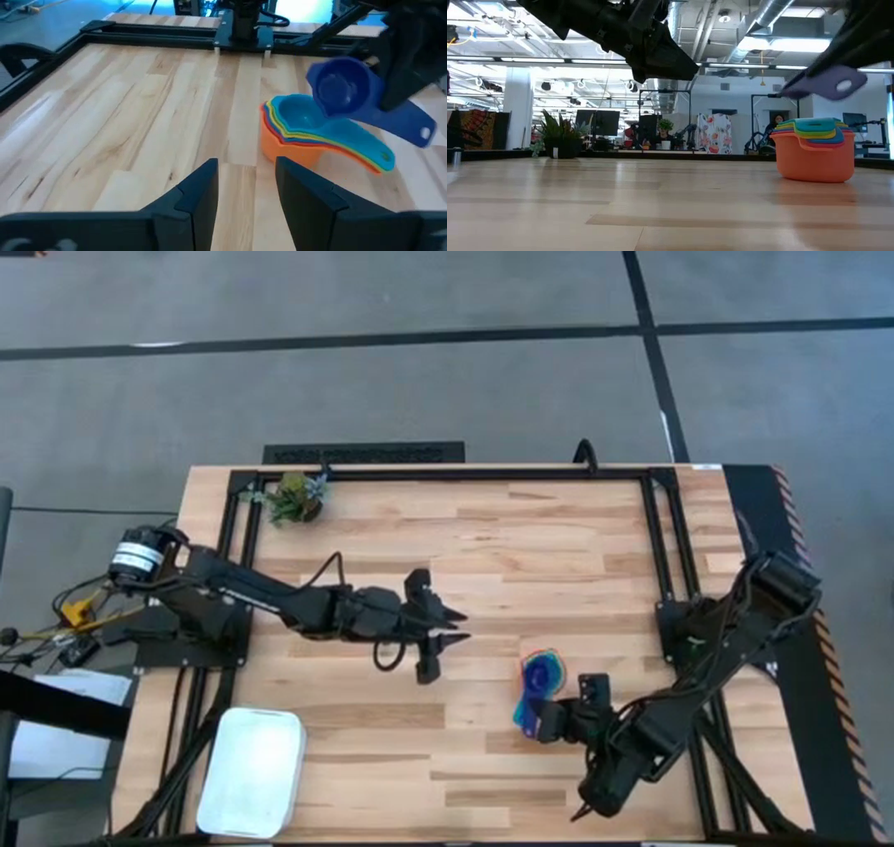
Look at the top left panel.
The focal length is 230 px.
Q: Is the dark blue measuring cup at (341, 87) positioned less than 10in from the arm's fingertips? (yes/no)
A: yes
